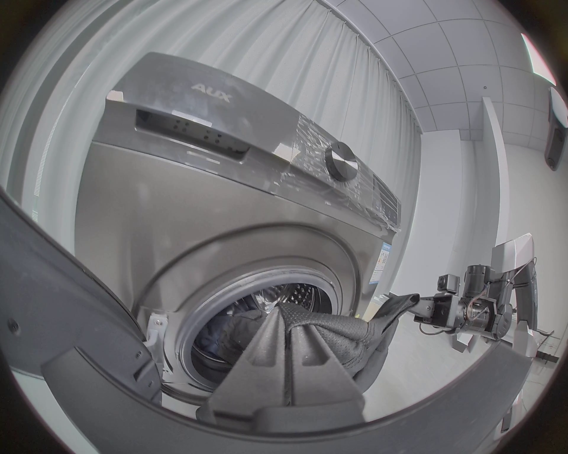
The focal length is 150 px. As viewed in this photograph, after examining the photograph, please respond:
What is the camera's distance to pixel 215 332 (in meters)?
0.352

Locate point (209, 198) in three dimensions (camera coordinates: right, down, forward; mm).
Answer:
(-72, -28, 140)

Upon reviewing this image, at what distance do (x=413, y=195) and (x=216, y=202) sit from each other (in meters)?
2.579

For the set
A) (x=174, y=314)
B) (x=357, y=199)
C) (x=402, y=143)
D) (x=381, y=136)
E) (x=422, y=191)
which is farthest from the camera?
(x=422, y=191)

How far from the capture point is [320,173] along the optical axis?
0.188 metres

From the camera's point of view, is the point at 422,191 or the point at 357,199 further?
the point at 422,191

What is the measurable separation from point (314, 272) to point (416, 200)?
2.615 m

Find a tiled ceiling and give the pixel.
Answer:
[461,48]

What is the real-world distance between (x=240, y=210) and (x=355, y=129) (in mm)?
1218

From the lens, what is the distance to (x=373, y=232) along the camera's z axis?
29.0cm

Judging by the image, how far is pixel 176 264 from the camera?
0.459 ft

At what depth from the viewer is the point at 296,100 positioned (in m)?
0.712

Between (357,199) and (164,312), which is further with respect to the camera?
(357,199)

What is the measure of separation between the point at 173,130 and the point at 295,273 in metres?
0.224

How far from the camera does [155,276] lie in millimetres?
128

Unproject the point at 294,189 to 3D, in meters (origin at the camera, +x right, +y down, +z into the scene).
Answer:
(0.013, -0.045, 0.179)

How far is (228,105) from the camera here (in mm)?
125

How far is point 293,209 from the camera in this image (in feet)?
0.613
